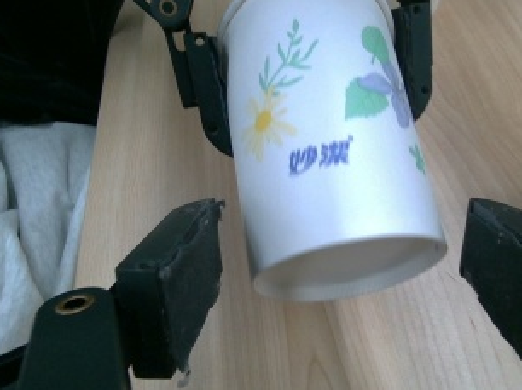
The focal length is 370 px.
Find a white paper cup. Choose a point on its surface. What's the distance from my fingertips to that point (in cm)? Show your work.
Where the fingertips would meet: at (340, 223), depth: about 11.2 cm
White paper cup: at (338, 201), depth: about 9.1 cm
Ahead = object depth - fingertip depth = 9.1 - 11.2 = -2.1 cm
Right of the fingertips: about -0.2 cm
Down from the fingertips: about -0.7 cm
Total distance = sqrt(ahead^2 + right^2 + down^2) = sqrt((-2.1)^2 + (-0.2)^2 + (-0.7)^2) = 2.2 cm
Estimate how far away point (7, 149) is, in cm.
26.9
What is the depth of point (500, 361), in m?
0.174
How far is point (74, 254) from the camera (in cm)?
22.7
